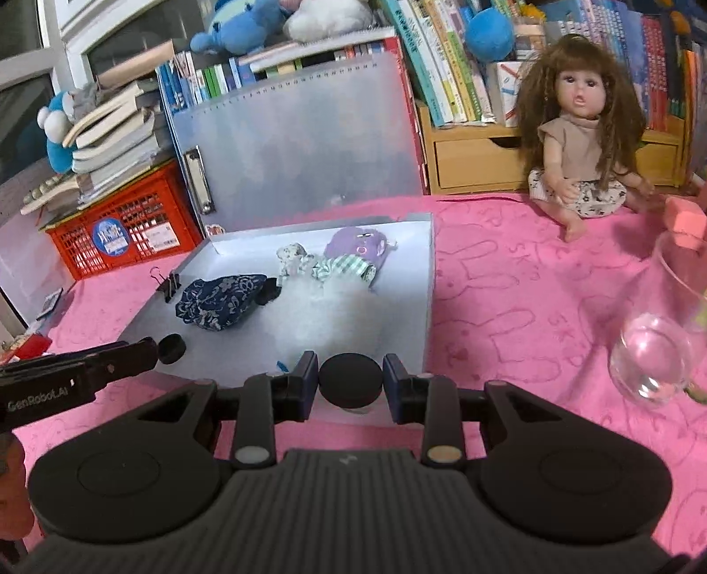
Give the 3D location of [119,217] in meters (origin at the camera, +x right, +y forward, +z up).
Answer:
(-0.405, 0.469, 0.113)

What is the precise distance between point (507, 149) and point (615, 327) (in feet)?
0.997

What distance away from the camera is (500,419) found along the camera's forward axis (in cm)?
6.7

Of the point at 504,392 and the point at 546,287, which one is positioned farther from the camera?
the point at 546,287

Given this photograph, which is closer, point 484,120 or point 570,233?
point 570,233

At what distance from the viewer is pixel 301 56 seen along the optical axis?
376mm

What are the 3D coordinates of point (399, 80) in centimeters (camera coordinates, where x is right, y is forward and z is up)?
(6.4, 36.4, 25.8)

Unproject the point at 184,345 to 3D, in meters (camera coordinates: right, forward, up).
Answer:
(-0.166, 0.297, -0.065)

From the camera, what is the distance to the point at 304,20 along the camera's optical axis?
0.370 metres

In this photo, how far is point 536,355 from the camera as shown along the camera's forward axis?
215mm

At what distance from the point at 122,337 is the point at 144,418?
0.293 m

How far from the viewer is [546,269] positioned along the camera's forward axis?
11.16 inches

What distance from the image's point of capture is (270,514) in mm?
41

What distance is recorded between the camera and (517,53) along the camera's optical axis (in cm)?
33.7

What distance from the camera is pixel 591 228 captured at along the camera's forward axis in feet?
1.023

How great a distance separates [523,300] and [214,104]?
44.8cm

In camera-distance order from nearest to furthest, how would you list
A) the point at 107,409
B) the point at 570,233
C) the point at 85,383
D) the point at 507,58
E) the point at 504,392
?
the point at 504,392 → the point at 85,383 → the point at 107,409 → the point at 570,233 → the point at 507,58

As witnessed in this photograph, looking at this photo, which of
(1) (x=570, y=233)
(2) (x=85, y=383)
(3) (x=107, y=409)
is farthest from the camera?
(1) (x=570, y=233)

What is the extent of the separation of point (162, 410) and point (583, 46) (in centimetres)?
49.2

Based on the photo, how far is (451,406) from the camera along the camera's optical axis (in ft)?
0.250

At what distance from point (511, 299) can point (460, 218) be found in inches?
5.95

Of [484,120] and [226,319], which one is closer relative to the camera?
[226,319]

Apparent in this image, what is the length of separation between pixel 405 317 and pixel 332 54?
0.375 meters
